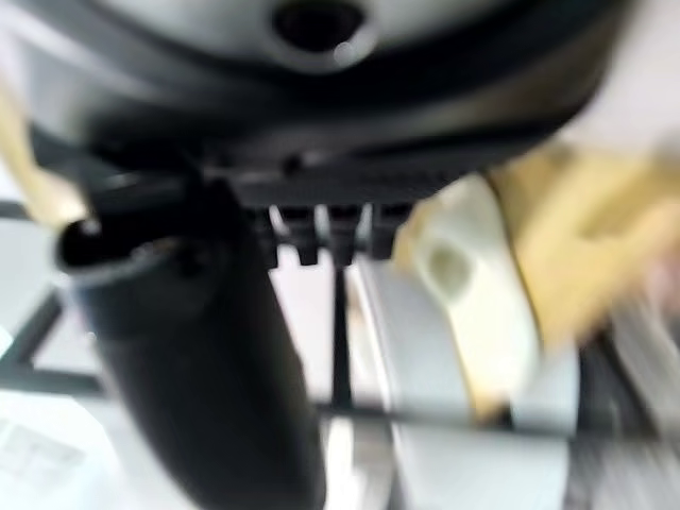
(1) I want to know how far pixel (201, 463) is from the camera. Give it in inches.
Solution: 3 inches
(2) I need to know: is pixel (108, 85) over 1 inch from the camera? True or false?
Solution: true
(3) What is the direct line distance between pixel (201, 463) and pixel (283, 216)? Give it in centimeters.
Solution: 7 centimeters
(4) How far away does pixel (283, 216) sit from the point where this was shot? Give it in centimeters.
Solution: 10 centimeters
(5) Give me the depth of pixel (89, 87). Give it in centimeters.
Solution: 5 centimeters
